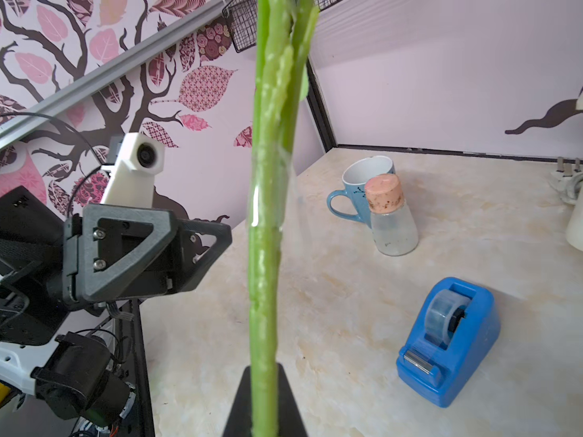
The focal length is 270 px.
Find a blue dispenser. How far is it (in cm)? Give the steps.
Location: (450, 341)
Endpoints: (415, 390), (481, 287)
Apparent span = √((481 - 415)² + (390 - 287)²) = 122 px
Actual span ≈ 12.2 cm
Distance = focal length · actual span / apparent span = 270 · 12.2 / 122 = 27.0 cm
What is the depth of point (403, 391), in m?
0.289
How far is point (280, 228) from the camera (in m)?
0.063
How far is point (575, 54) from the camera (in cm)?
36.9
